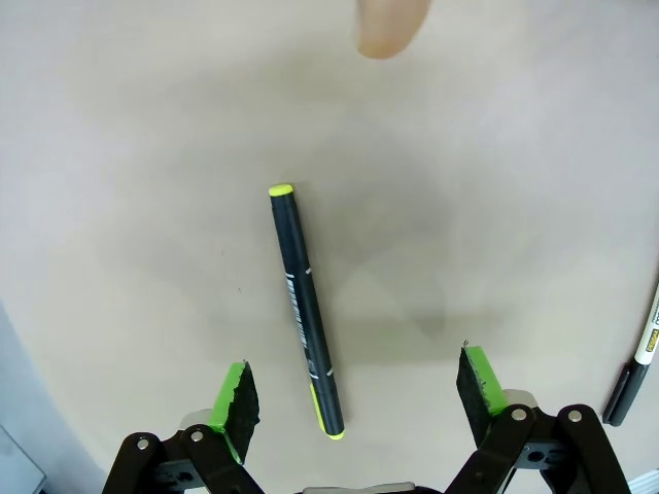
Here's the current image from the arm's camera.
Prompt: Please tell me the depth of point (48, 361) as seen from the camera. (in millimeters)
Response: Roughly 210 millimeters.

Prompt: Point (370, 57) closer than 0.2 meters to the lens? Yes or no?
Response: yes

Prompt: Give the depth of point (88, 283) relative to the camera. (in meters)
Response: Point (88, 283) sits about 0.174 meters away.

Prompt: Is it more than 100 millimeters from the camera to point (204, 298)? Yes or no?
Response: yes

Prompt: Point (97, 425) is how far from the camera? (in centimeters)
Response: Somewhere near 23.2 centimeters.

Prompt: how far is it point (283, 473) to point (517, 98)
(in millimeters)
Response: ~251 millimeters

